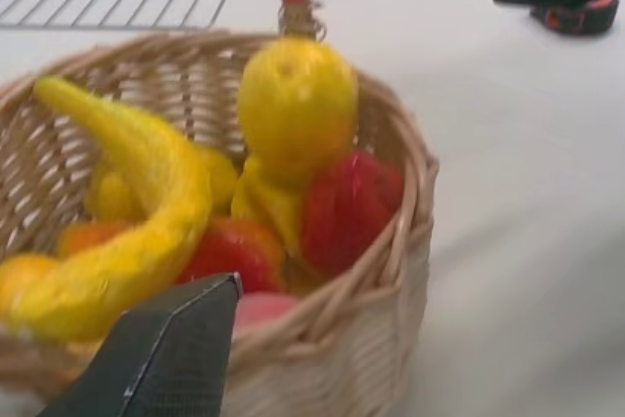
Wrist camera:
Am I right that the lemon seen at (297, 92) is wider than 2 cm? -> Yes.
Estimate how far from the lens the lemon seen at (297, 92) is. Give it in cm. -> 23.7
